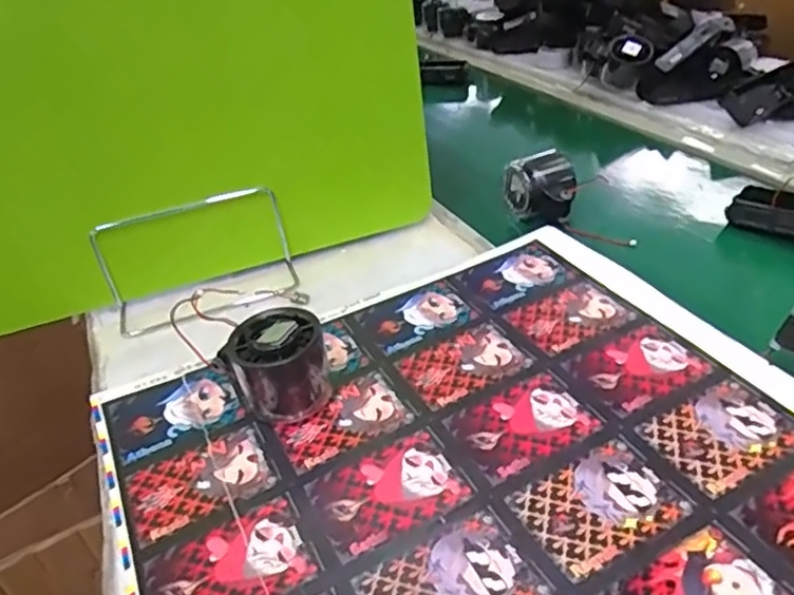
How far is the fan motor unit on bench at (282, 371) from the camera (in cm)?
41.4
